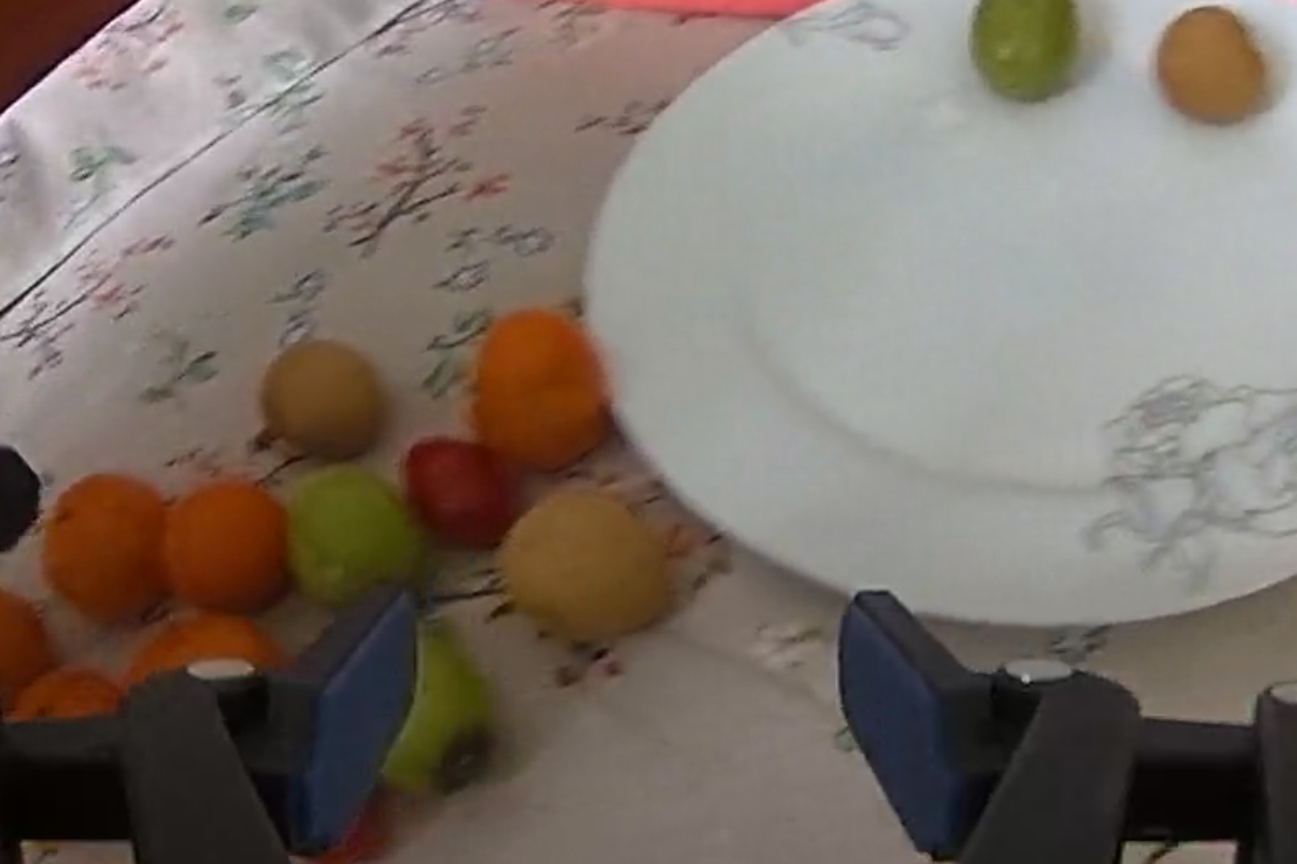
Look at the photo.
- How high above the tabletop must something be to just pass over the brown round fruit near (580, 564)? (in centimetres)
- 2.1 centimeters.
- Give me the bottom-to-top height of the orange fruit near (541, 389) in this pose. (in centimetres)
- 3.0 centimeters.
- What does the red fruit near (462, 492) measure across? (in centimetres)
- 2.2 centimeters.
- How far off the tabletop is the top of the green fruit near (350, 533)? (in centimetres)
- 2.3 centimeters.
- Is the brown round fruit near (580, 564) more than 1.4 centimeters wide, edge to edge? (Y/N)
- Y.
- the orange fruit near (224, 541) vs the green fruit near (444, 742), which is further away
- The orange fruit.
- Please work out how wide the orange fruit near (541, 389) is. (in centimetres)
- 2.6 centimeters.
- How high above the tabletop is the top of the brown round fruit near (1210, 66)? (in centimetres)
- 3.0 centimeters.
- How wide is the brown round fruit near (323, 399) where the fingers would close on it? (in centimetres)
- 2.9 centimeters.
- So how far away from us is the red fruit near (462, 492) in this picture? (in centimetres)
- 24.1 centimeters.
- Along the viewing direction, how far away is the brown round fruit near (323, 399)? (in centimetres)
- 26.5 centimeters.
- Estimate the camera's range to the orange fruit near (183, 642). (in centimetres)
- 22.0 centimeters.
